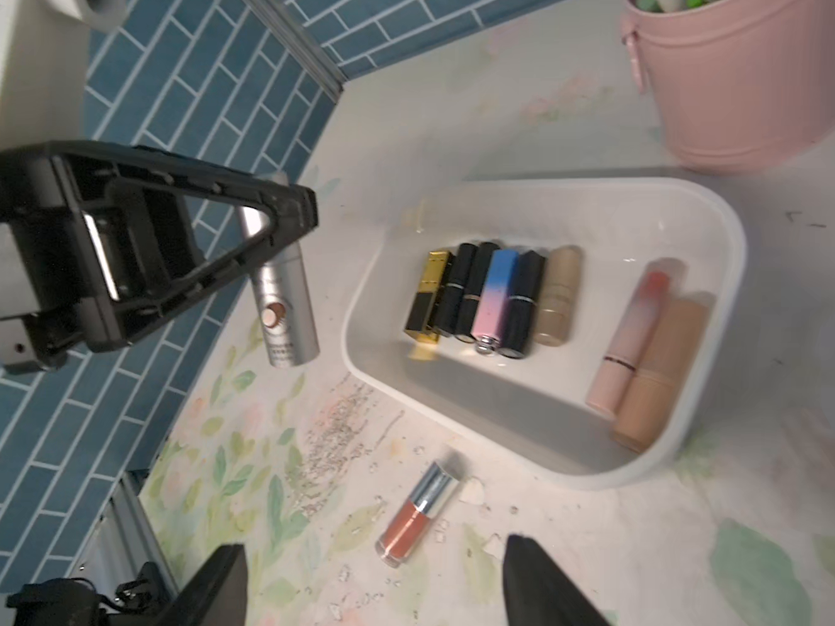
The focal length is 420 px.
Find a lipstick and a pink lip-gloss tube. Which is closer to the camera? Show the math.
Lipstick: at (494, 297), depth ≈ 33.2 cm
Pink lip-gloss tube: at (641, 316), depth ≈ 26.1 cm
Comparison: 26.1 < 33.2
Answer: pink lip-gloss tube
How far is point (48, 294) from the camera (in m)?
0.135
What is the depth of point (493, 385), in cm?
32.5
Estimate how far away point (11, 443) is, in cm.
59.5
